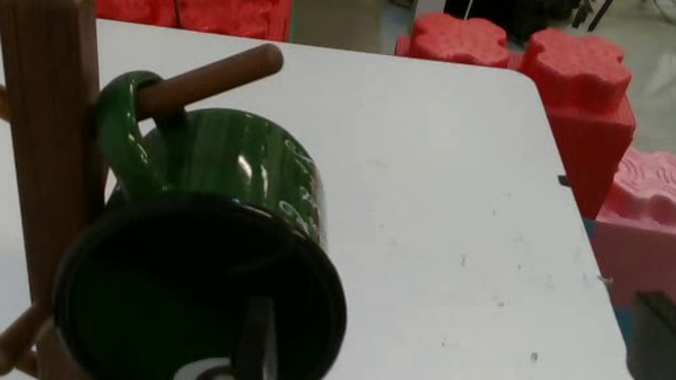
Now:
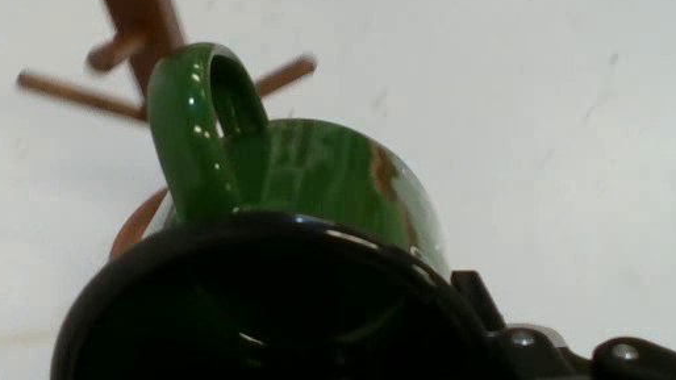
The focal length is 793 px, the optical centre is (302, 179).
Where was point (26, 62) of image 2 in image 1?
out of view
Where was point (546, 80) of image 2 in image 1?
[466, 363]
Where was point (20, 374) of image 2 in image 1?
out of view
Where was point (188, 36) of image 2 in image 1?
hidden
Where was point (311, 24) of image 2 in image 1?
hidden
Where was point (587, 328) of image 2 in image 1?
out of view
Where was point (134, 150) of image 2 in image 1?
hidden
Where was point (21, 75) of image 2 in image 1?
out of view
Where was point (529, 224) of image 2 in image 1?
out of view
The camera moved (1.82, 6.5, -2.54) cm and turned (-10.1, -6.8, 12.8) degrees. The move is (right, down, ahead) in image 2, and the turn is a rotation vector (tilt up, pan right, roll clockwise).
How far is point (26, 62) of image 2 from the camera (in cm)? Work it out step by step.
Same point in image 1: out of view, so can't triangulate
Estimated depth ~ 66.6 cm
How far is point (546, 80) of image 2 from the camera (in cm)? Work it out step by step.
Same point in image 1: (466, 363)
Lens distortion: small
Corrected for the turn = (466, 363) rotated by (10.1, 6.8, -12.8) degrees = (584, 173)
Parallax in y = 173 - 80 = 93 px
Pixels from centre = 173 - 179 = -6 px
Depth = (focal length * move down - pixels from centre * move ahead) / parallax = (793 * 6.5 - (-6) * (-2.54)) / 93 = (5154.5 - 15.24) / 93 = 5139.26 / 93 = 55.3 cm
